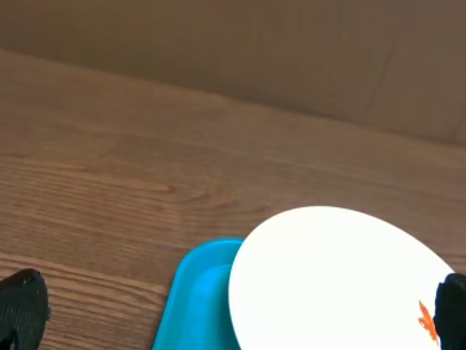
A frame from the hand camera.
- planar gripper move to the tray @ x=195, y=346: 3.0 cm left, 15.3 cm down
- fingertip plane to the tray @ x=195, y=346: 10.3 cm
